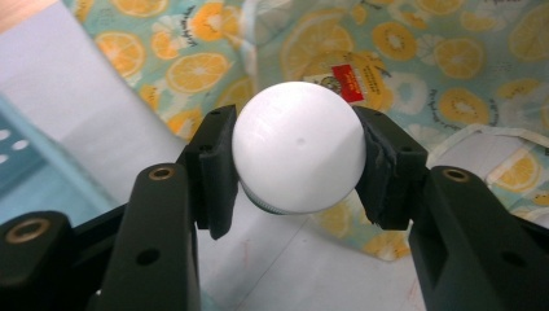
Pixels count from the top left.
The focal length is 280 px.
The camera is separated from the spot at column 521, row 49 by 258 mm.
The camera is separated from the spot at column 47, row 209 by 198 mm.
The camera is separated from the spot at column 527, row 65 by 253 mm.
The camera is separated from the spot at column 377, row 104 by 232 mm.
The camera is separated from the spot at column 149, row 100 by 223 mm.
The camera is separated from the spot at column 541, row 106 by 246 mm.
